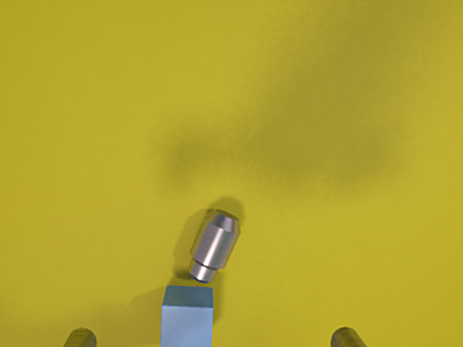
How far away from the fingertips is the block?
approx. 9.0 centimetres
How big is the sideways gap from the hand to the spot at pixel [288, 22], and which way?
right: 5.1 centimetres
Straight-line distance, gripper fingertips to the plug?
approx. 9.0 centimetres
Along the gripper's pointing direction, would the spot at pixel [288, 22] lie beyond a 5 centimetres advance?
yes
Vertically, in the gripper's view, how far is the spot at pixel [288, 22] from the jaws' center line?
up: 14.5 centimetres
